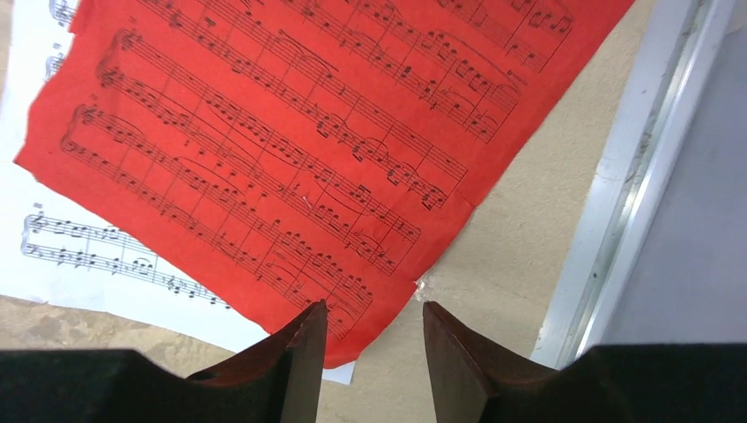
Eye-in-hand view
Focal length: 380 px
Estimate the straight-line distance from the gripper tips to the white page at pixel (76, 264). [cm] 18.2 centimetres
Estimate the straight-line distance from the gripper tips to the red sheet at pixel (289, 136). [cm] 9.5 centimetres
